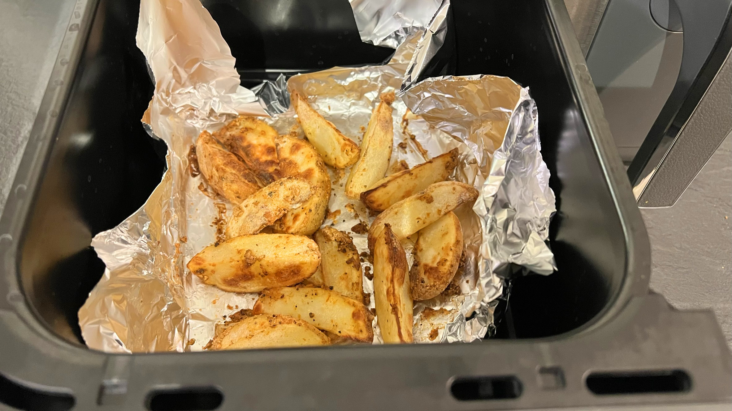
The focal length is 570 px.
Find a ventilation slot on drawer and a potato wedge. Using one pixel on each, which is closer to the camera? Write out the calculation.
Ventilation slot on drawer: at (639, 382), depth ≈ 21.6 cm
Potato wedge: at (257, 262), depth ≈ 31.8 cm
Depths: 21.6 < 31.8
Closer to the camera: ventilation slot on drawer
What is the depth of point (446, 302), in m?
0.34
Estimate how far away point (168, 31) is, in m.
0.38
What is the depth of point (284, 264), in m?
0.32
